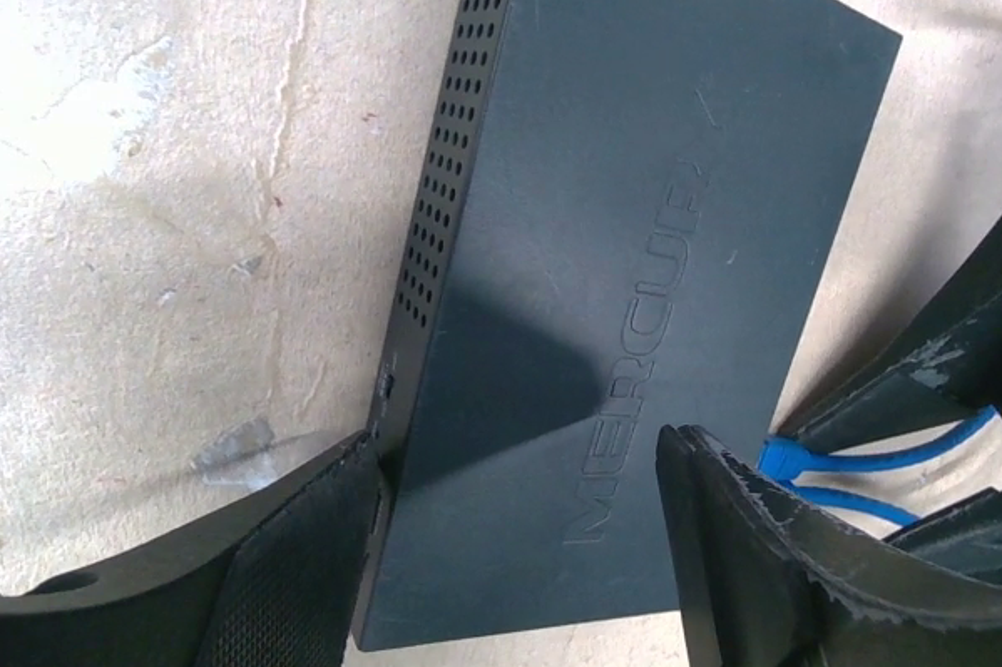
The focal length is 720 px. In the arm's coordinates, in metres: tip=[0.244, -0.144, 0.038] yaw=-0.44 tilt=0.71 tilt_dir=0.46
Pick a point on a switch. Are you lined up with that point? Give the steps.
Switch: pixel (619, 248)
Where the gripper would land if lowered vertically: (521, 428)
Gap right in the image ≈ 0.022 m
Gap up in the image ≈ 0.037 m
Image right, in the arm's axes = (cos(yaw), sin(yaw)) = (cos(-0.44), sin(-0.44)) = (0.905, -0.426)
Image up, in the arm's axes = (-sin(yaw), cos(yaw)) = (0.426, 0.905)
Move = gap right × image right + gap up × image up = 0.022 × (0.905, -0.426) + 0.037 × (0.426, 0.905) = (0.036, 0.024) m
Target = tip + move = (0.244, -0.144) + (0.036, 0.024) = (0.280, -0.120) m
Distance to move = √(0.036² + 0.024²) = 0.043 m
Lined up (within 0.02 m)? 0.043 ≥ 0.02, so no
